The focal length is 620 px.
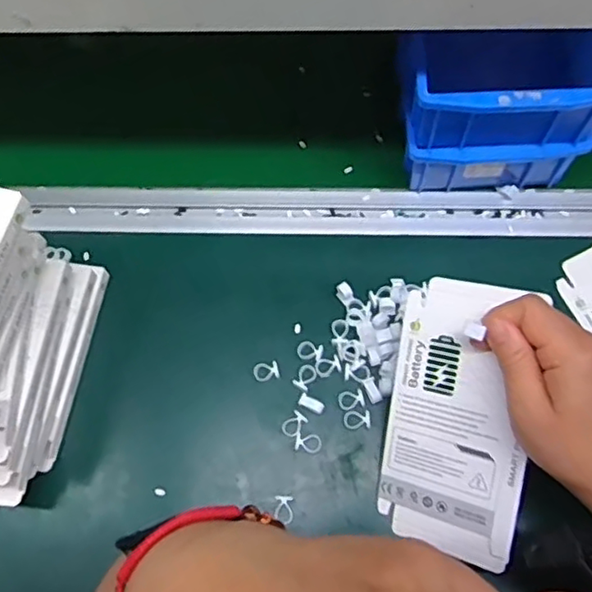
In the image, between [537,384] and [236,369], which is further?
[236,369]

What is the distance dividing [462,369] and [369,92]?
280 mm

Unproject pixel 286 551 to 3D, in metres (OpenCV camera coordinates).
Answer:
(-0.003, 0.072, 0.175)

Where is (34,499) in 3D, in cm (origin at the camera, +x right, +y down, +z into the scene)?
(-18.0, 14.0, 42.8)

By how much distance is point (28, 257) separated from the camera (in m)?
0.397

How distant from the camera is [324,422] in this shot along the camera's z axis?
0.441 metres

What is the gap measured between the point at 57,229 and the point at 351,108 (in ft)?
0.900

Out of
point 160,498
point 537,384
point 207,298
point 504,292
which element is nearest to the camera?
point 537,384

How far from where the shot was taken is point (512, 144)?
448mm

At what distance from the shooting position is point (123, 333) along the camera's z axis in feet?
1.565

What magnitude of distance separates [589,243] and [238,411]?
0.299 metres

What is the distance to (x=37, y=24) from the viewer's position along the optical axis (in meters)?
0.562

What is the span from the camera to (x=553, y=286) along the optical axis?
0.471 m

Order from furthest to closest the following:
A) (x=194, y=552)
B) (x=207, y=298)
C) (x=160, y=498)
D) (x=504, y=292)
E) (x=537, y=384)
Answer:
(x=207, y=298) > (x=160, y=498) > (x=504, y=292) > (x=537, y=384) > (x=194, y=552)

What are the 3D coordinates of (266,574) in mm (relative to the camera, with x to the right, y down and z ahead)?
(-8, 74, 166)

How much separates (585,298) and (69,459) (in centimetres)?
39.6

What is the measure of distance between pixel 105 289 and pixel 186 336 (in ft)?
0.247

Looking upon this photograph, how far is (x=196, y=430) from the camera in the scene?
0.451 m

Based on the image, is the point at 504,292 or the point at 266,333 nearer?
the point at 504,292

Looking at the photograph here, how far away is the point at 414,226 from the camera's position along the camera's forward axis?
0.499 m

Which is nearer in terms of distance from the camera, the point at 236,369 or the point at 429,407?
the point at 429,407

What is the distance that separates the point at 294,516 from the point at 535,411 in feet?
0.580

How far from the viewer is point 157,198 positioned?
0.527 m
